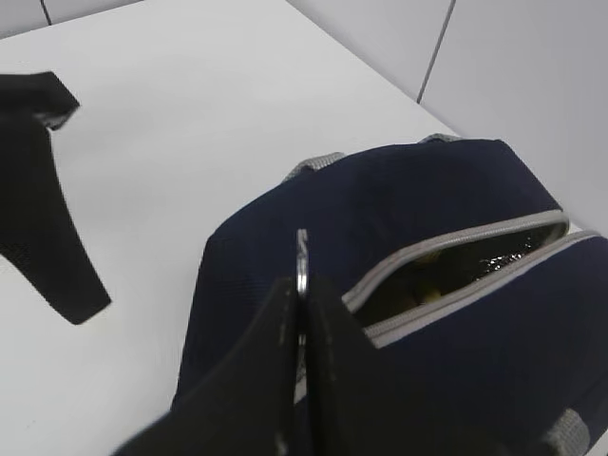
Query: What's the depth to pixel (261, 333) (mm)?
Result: ~89mm
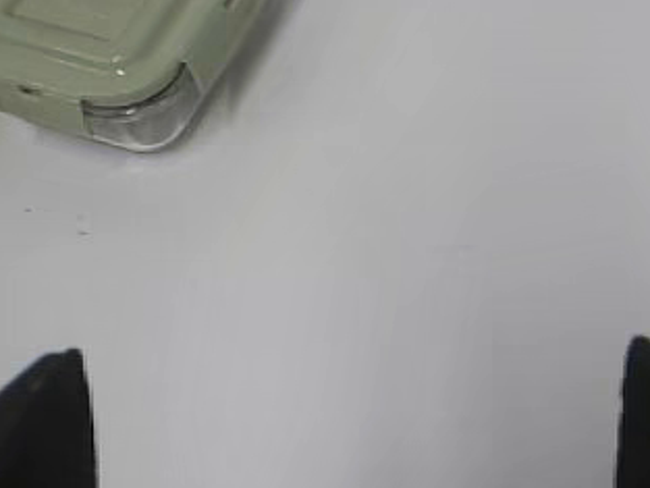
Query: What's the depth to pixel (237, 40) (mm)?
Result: ~426mm
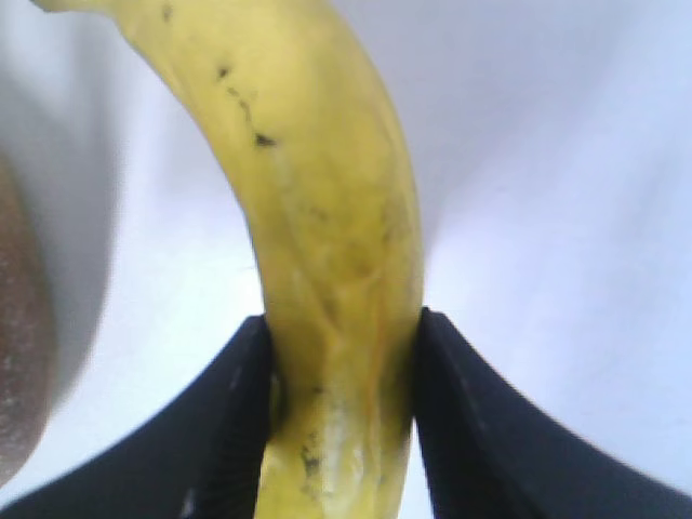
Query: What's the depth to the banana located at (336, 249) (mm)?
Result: ~94mm
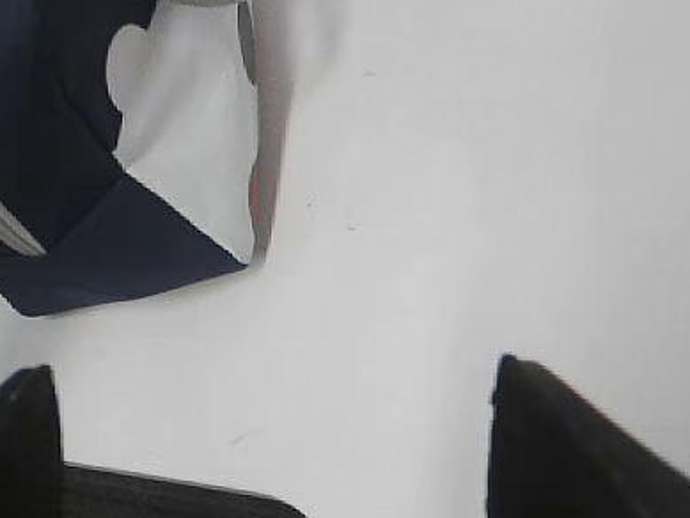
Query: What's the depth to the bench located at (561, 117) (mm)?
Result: ~465mm
